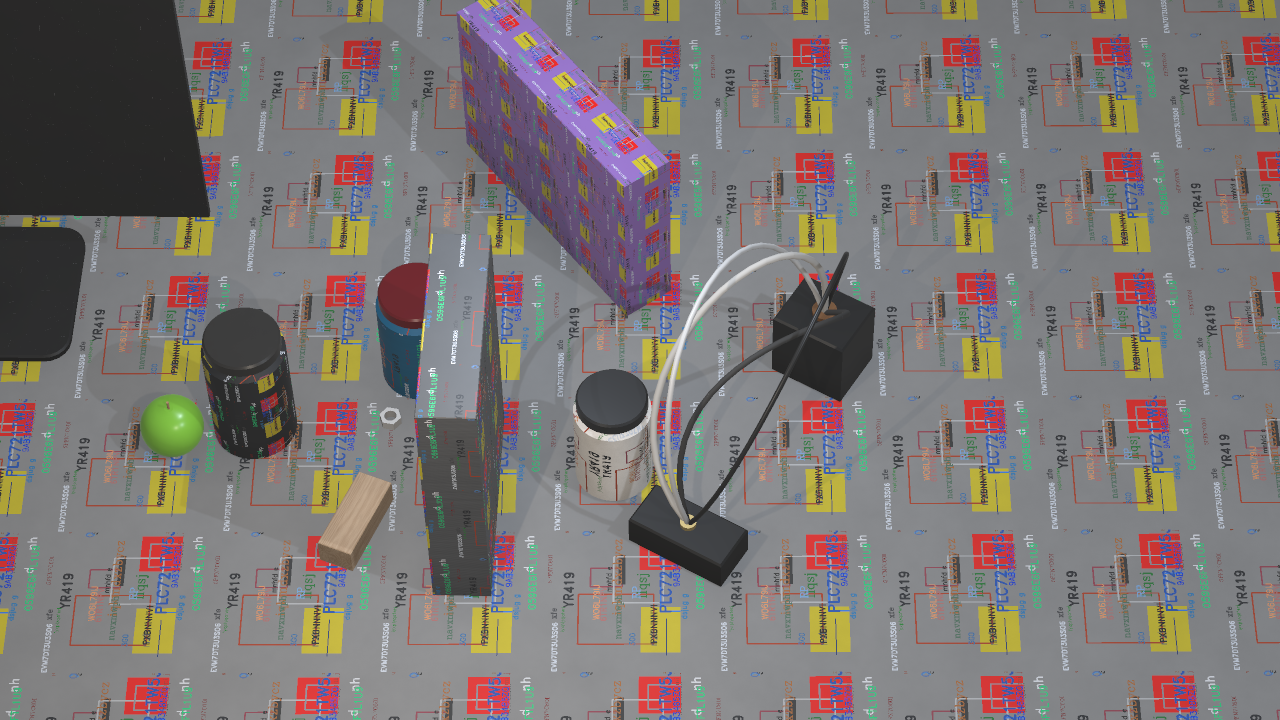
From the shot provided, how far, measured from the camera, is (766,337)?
3.66m

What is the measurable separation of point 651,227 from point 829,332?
20.8 centimetres

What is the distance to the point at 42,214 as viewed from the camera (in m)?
3.59

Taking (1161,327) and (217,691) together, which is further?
(1161,327)

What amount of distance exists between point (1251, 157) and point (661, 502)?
775 mm

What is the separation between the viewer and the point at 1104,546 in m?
3.50

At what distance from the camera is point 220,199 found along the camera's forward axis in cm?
378.1

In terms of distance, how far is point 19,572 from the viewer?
350.2cm

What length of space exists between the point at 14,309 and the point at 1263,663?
51.26 inches

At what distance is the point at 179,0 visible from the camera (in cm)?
395.1

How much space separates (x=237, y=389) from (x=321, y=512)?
0.15 meters

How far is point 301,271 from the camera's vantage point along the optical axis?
3.72 m

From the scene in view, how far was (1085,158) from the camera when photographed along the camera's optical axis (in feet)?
12.46

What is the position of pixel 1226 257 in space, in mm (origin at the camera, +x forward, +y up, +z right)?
(3717, 106, 604)

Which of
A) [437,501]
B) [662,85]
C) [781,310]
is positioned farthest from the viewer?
[662,85]

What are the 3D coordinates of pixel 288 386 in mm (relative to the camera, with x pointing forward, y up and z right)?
(3529, -26, -344)

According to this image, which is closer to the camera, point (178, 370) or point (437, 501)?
point (437, 501)
